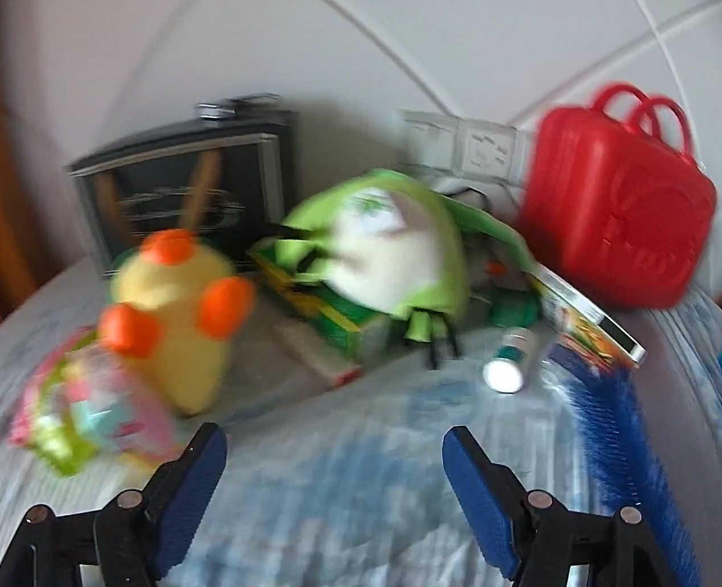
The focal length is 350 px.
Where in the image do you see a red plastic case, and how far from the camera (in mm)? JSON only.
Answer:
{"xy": [617, 208], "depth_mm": 284}

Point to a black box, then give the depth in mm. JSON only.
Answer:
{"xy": [185, 197], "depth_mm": 331}

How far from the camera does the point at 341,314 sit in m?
0.279

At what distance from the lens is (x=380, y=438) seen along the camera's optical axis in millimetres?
228

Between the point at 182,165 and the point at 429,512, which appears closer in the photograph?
the point at 429,512

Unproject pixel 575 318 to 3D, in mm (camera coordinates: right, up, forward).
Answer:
(202, -17, 284)

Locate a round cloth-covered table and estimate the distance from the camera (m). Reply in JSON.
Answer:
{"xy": [332, 549], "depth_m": 0.164}

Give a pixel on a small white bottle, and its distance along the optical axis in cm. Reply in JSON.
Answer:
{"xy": [508, 361], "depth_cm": 26.3}

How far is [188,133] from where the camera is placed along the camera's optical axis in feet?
0.962

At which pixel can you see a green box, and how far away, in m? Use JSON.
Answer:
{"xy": [326, 310], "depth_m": 0.286}

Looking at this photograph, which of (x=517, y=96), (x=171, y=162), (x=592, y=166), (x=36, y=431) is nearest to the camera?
(x=36, y=431)

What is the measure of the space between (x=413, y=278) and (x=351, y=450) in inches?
4.76

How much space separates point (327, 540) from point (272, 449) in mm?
74

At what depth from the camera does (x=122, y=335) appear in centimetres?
18.8

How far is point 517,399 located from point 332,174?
0.349m

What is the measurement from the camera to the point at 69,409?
17.8 centimetres

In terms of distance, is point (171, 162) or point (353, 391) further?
point (171, 162)

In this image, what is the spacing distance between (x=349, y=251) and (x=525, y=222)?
0.299 metres

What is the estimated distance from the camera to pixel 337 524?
17.8 cm

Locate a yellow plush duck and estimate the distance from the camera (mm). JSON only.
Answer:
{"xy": [173, 316], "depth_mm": 215}

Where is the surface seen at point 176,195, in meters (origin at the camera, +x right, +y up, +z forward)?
(-0.195, 0.112, 0.330)

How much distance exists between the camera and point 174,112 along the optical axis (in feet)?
1.226

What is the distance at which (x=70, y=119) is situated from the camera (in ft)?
1.119
